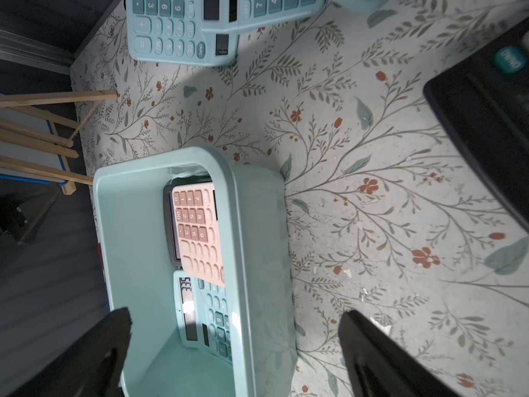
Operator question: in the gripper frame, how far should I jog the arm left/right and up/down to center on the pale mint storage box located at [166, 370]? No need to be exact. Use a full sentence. Aligning the claw with the pale mint storage box located at [166, 370] in the gripper's frame takes 10 cm to the left and 26 cm down.
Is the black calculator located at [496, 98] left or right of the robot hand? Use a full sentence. To line up with the black calculator located at [496, 98], the gripper must shift right.
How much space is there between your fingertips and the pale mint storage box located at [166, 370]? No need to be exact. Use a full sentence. The Euclidean distance from the gripper fingertips to the pale mint storage box is 30 cm.
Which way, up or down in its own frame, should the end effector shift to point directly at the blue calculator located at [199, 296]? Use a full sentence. To aim directly at the blue calculator located at [199, 296], the end effector must shift, in its own frame, down.
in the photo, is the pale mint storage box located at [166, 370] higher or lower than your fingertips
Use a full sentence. In the photo, the pale mint storage box located at [166, 370] appears lower than the fingertips.
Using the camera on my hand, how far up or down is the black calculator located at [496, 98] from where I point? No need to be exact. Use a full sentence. The tool-frame vertical offset from the gripper line to the black calculator located at [496, 98] comes out to 7 cm up.
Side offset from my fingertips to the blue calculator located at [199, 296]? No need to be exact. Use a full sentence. The side offset from the fingertips to the blue calculator located at [199, 296] works out to 6 cm to the left.
